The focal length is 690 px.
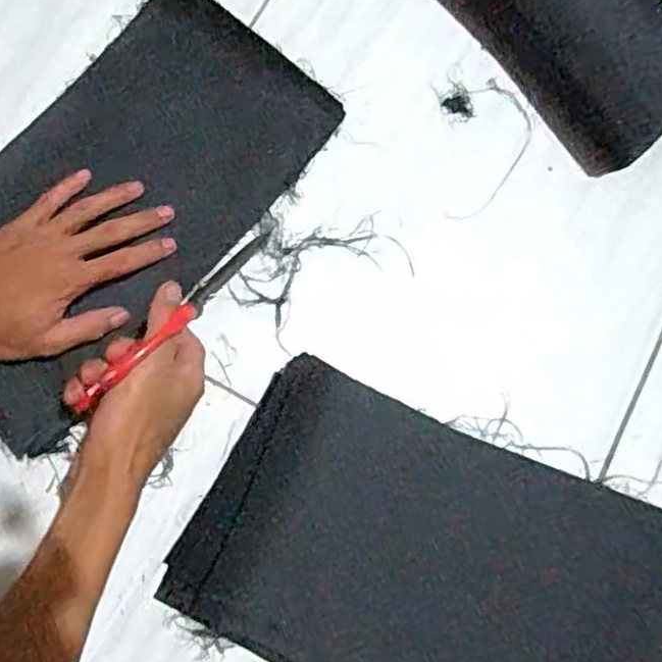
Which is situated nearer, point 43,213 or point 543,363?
point 43,213

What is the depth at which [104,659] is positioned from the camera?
47.4 cm

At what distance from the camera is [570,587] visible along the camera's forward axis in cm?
49.5

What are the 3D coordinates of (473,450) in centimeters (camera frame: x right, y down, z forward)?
(10.0, 8.4, 51.4)

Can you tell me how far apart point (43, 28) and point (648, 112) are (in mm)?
485

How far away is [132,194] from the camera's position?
49.8cm

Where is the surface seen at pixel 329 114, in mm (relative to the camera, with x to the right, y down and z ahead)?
(-2, -166, 520)

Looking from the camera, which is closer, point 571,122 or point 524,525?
point 524,525

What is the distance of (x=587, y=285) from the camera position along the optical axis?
554mm

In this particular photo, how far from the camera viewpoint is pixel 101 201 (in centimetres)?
48.5

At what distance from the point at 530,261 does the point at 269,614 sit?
1.066 feet

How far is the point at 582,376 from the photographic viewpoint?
0.54m

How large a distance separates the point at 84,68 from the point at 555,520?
48.7 cm

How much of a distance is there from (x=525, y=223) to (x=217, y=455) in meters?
0.30

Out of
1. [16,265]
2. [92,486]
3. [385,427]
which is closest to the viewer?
[92,486]

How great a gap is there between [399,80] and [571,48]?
0.14 metres

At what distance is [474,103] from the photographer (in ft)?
1.83

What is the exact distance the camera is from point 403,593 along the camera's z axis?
49.4 cm

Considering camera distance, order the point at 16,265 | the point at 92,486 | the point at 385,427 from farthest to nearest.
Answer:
the point at 385,427 → the point at 16,265 → the point at 92,486

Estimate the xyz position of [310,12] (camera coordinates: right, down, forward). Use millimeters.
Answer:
(-18, -265, 558)

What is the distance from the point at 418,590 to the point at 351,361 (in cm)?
16.3

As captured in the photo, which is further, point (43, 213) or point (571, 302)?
point (571, 302)

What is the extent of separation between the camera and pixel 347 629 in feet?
1.60
